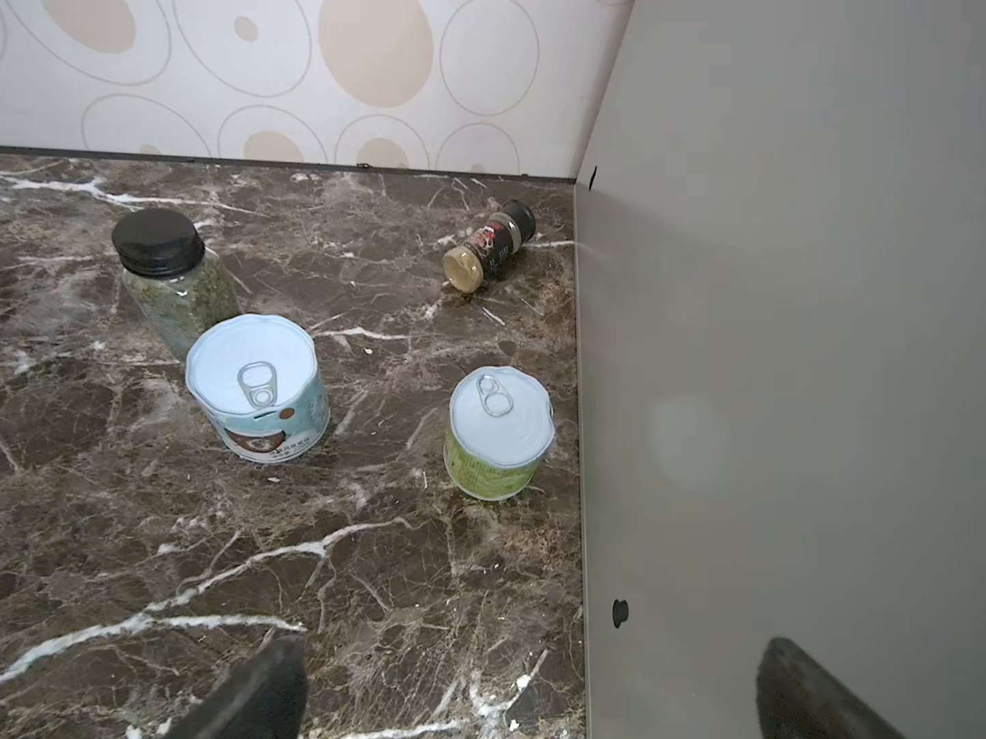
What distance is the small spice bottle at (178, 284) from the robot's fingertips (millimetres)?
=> 308 mm
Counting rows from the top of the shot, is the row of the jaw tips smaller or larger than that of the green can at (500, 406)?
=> larger
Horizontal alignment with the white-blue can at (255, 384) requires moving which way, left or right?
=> left
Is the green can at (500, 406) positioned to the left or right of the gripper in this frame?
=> left
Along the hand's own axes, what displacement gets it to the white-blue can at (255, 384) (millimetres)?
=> left 168 mm; down 28 mm; forward 204 mm
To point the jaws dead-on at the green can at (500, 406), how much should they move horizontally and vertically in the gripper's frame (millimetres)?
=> left 16 mm; down 54 mm
